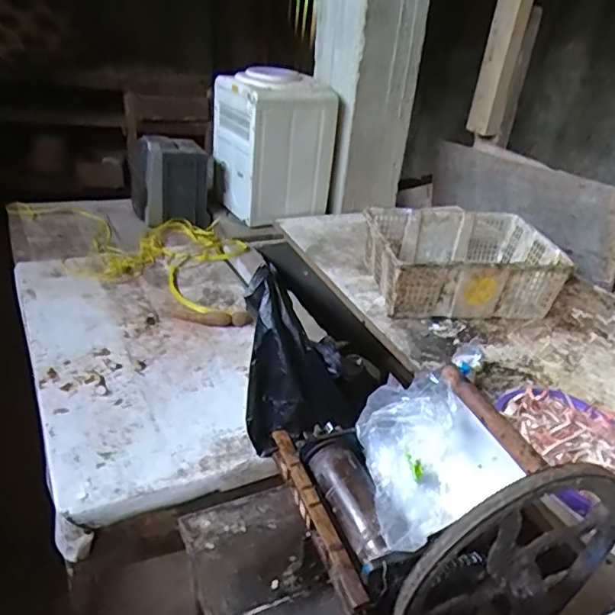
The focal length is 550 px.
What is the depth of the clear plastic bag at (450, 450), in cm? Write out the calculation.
Opposite edges: (388, 549), (515, 460)
Actual size ≈ 16.8 cm
Size in pixels = √((515 - 388)² + (549 - 460)²) = 155 px
Depth = focal length · actual size / size in pixels = 550 · 16.8 / 155 = 59.6 cm
